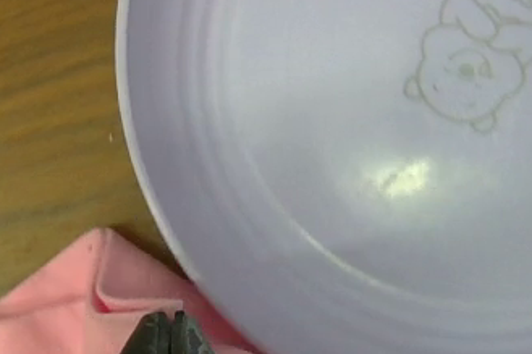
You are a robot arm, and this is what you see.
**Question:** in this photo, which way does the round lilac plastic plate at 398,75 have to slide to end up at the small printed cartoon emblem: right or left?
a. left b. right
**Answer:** b.

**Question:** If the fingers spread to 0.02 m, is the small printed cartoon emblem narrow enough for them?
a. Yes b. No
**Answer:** b.

